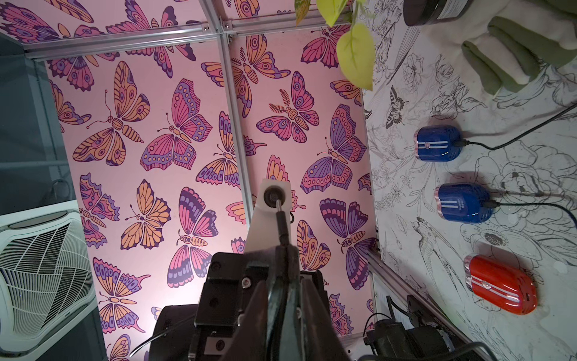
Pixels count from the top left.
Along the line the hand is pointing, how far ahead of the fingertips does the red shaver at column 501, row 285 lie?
About 0.111 m.

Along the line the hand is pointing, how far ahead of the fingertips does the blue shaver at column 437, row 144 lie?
About 0.246 m.

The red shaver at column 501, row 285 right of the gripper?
Yes.

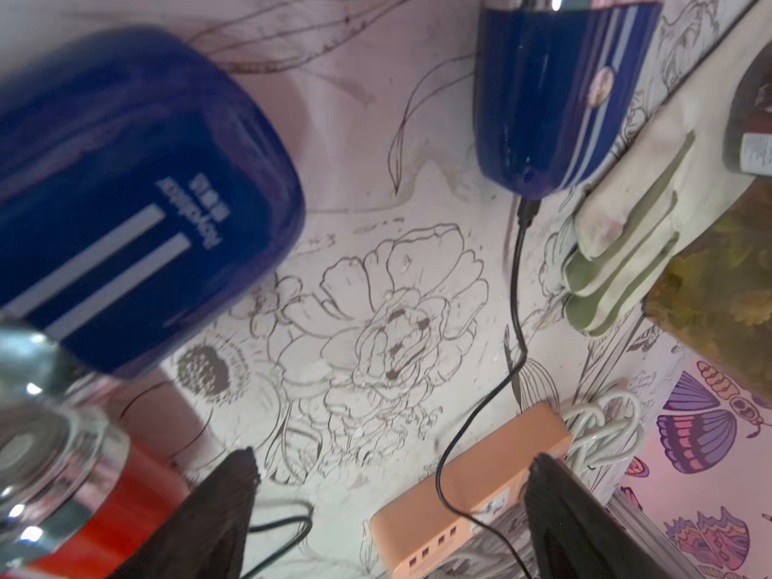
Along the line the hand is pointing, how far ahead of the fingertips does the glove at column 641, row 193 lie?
About 0.123 m.

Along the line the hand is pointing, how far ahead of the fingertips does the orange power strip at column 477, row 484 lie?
About 0.097 m.

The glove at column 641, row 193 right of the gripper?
Yes.

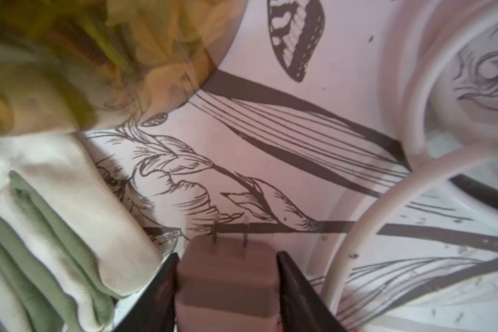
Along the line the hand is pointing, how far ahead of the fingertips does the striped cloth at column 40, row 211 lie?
About 0.013 m.

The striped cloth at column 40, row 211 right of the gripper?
No.

